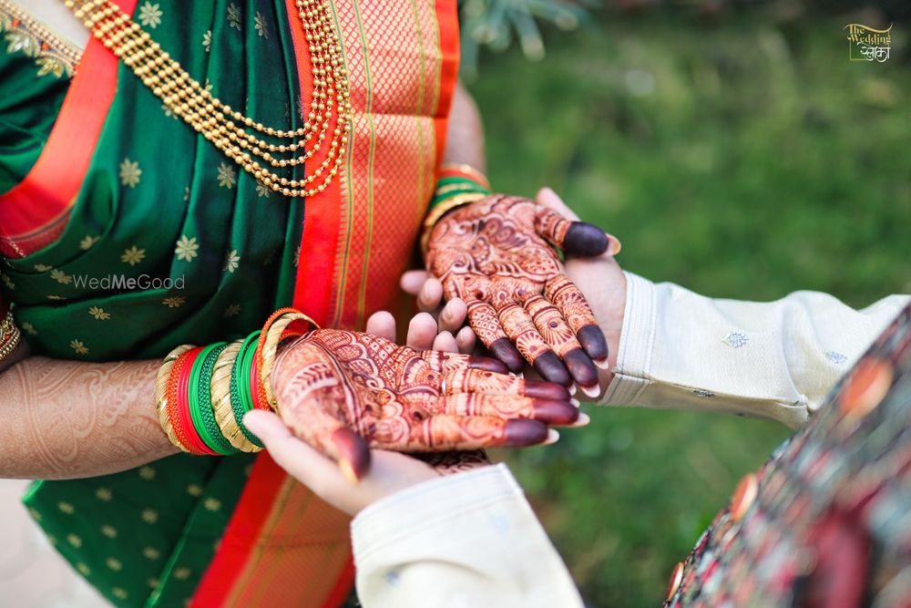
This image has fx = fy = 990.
Operator: i need the depth for the red bangle at pixel (x=186, y=407)
Measure in inches.
Robot: 22.8 in
Operator: i need the depth for the green glass bangle at pixel (x=239, y=391)
Measure in inches.
Robot: 22.4 in
Operator: i need the depth for point (x=322, y=283)
Measure in inches.
Robot: 25.0 in
